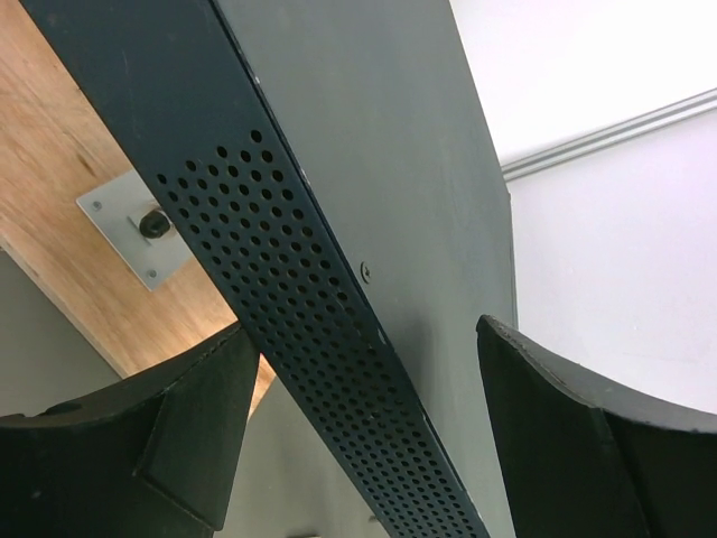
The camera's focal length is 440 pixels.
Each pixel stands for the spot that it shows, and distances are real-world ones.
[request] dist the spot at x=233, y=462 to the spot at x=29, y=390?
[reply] 28.3 cm
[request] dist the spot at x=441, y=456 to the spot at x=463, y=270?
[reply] 10.3 cm
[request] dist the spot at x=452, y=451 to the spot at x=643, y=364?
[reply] 79.5 cm
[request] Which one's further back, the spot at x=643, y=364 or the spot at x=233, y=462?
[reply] the spot at x=643, y=364
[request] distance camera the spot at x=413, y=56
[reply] 22.9 cm
